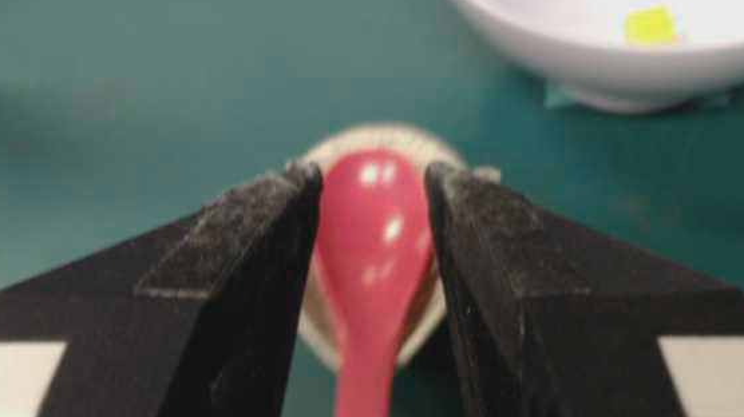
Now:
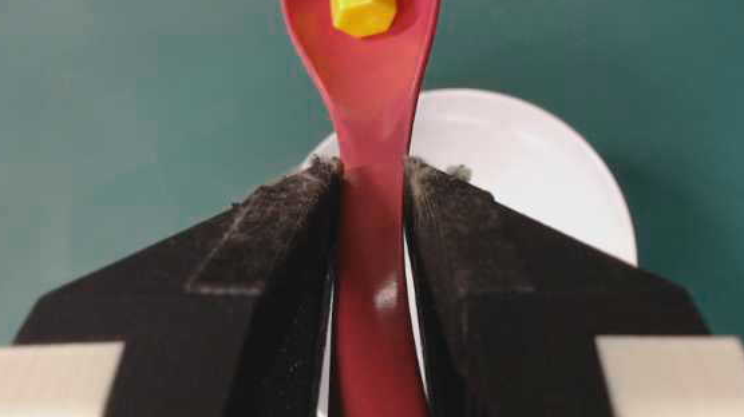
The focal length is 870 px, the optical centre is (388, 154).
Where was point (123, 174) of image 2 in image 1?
out of view
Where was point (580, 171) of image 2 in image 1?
out of view
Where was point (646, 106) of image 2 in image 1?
out of view
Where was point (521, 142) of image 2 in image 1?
out of view
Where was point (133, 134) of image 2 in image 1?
out of view
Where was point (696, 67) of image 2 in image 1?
out of view
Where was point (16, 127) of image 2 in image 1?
out of view
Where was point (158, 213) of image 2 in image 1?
out of view
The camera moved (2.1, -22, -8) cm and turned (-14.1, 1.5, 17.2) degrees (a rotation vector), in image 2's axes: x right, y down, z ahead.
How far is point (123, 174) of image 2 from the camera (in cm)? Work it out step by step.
Same point in image 1: out of view, so can't triangulate
Estimated depth ≈ 48.2 cm
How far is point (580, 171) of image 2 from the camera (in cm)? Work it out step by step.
Same point in image 1: out of view, so can't triangulate
Estimated depth ≈ 37.0 cm
